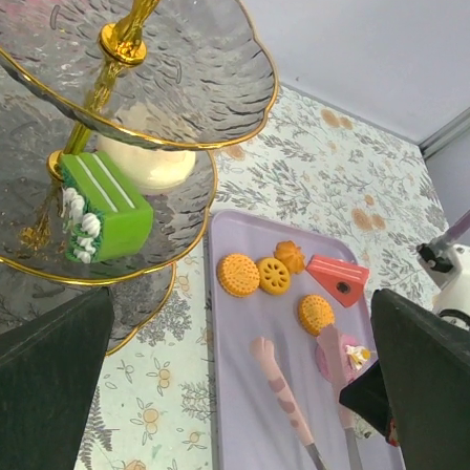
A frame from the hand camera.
(1) Taking the lilac tray seen at (x=264, y=458) as the reference, is the three-tier stand seen at (x=82, y=67) closer or farther from the camera's point of view?
Options: closer | farther
Solution: closer
(2) Horizontal direction for moving the green cake to the red slice? (left/right)
Options: left | right
Solution: right
(3) The red slice stays put while the green cake is moved to it. Is that move closer to the camera or farther from the camera?
Options: farther | closer
Solution: farther
(4) Which direction should the gripper move sideways to line up with the three-tier stand seen at (x=82, y=67)?
Options: right | left
Solution: left
(5) Quick one: in the image, is the green cake right of the lilac tray seen at (x=264, y=458) or left of it?
Options: right | left
Solution: left
(6) Toward the three-tier stand seen at (x=82, y=67), does the green cake need to move up or down in the image?
Options: down | up
Solution: up
(7) If the robot picked up the red slice, which way would it have to carry it in the image to reach the three-tier stand seen at (x=82, y=67), down or up?
Options: up | down
Solution: up
